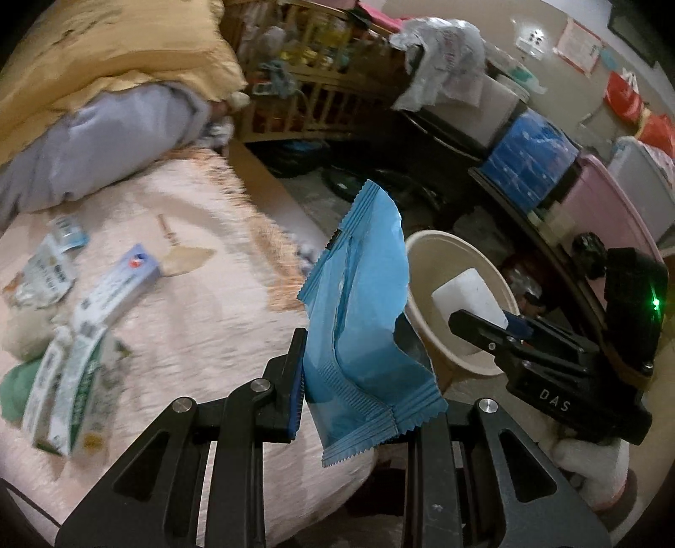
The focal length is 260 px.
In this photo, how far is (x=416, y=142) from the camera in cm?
126.6

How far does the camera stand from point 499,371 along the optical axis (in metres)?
0.283

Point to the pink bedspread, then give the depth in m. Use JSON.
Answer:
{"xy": [203, 329], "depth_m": 0.210}

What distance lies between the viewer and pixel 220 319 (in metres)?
0.221

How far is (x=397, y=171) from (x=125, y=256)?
145.3 centimetres

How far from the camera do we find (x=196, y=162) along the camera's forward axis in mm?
310

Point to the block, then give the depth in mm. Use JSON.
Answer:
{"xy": [468, 295], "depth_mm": 162}

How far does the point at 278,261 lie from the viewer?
26.7 centimetres

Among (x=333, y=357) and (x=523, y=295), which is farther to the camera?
(x=523, y=295)

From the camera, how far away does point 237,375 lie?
0.194 metres

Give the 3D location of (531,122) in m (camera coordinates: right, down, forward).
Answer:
(0.743, -0.574, 0.636)

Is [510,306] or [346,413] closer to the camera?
[346,413]

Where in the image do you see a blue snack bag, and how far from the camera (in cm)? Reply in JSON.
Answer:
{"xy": [363, 304], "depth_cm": 7.9}

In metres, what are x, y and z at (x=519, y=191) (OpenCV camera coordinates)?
(0.704, -0.320, 0.767)

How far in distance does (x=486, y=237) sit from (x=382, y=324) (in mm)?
1093

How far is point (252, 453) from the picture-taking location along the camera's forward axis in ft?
0.164

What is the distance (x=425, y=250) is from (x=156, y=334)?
16.44 inches

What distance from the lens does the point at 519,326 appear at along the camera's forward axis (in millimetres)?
163

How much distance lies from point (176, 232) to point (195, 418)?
264 millimetres

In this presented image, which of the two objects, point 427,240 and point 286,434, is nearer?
point 286,434
